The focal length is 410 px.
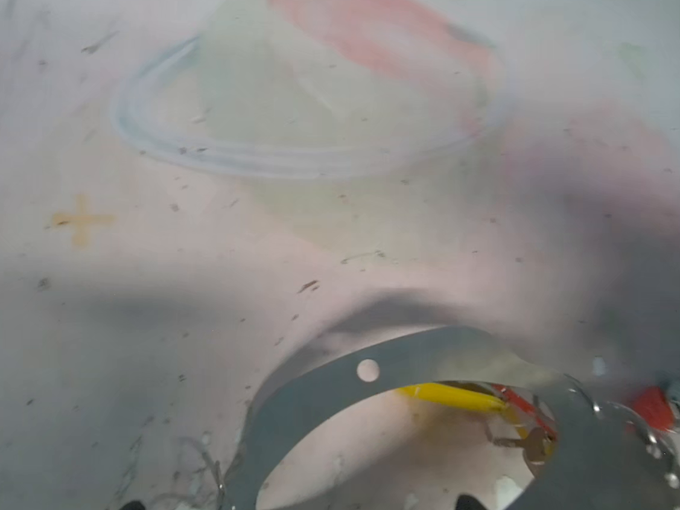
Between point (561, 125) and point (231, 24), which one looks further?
point (561, 125)

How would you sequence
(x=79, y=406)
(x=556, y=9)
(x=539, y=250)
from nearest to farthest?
(x=79, y=406) < (x=539, y=250) < (x=556, y=9)

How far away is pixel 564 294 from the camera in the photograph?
0.261 metres

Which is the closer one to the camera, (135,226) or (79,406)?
(79,406)

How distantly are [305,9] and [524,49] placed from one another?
179 millimetres

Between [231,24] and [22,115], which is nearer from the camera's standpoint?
[22,115]

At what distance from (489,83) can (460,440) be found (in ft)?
0.741

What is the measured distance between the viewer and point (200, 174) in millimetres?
193

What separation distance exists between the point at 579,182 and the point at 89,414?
0.323 meters

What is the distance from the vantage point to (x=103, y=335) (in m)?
0.152

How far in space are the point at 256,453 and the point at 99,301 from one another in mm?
86

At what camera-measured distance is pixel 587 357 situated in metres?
0.251

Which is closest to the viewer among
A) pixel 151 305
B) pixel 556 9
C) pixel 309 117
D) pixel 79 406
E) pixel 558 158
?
pixel 79 406

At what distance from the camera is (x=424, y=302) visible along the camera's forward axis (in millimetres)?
219

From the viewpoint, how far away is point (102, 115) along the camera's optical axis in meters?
0.183

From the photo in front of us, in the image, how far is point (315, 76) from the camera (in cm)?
24.4

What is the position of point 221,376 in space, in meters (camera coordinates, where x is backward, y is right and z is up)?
(-0.164, -0.051, -0.048)

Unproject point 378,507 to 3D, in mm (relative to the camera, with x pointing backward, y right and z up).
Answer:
(-172, 15, -102)

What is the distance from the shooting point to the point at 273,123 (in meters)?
0.220

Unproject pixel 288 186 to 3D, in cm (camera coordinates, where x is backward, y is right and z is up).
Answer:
(-21.0, -2.8, 3.2)

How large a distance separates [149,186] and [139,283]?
0.146 feet

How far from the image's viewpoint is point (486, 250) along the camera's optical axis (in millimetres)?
248

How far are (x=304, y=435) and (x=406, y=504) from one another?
5.6 cm
